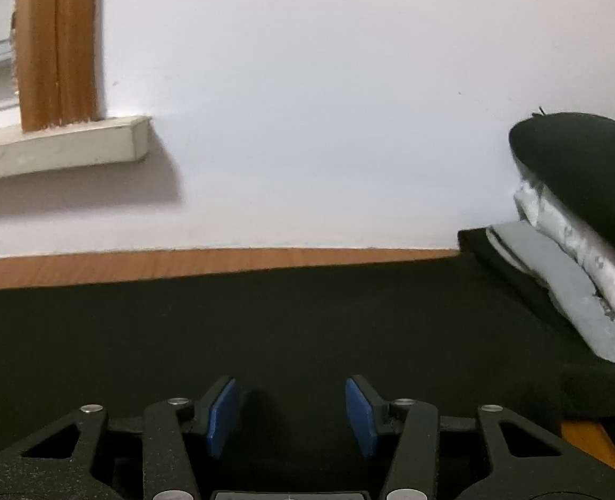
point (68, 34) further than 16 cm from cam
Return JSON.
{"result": true}
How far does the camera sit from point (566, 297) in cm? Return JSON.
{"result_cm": 23.0}
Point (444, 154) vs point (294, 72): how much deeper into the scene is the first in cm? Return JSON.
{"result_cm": 4.2}
